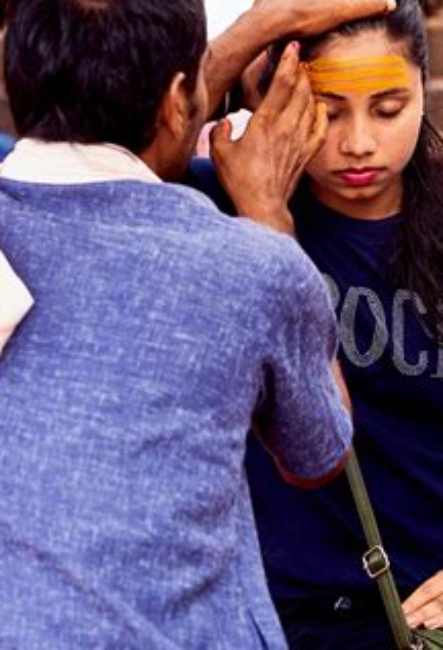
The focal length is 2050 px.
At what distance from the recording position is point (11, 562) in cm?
223

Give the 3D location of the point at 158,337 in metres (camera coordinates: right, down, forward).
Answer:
(-0.07, 0.01, 2.26)

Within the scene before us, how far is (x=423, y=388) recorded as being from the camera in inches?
116

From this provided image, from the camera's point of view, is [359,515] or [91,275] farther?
[359,515]

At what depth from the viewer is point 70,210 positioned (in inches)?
91.1

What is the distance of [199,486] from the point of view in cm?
227

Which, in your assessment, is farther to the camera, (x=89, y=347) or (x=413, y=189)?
(x=413, y=189)

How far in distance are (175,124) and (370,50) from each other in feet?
1.97

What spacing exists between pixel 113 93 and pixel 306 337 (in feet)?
1.18

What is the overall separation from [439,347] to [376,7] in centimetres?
50

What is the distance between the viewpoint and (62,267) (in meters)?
2.28

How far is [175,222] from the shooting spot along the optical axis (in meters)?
2.31

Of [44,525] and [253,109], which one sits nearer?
[44,525]

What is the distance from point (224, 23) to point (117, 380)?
11.4 ft

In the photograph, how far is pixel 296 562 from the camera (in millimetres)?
2953

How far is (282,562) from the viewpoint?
9.72 ft

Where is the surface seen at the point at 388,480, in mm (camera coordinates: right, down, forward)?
(241, 224, 2963)

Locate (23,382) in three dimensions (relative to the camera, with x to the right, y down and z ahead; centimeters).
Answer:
(-22, 6, 225)

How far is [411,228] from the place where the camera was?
3.00 m

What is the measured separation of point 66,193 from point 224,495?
383 mm

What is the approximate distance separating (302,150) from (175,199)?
22.7 inches
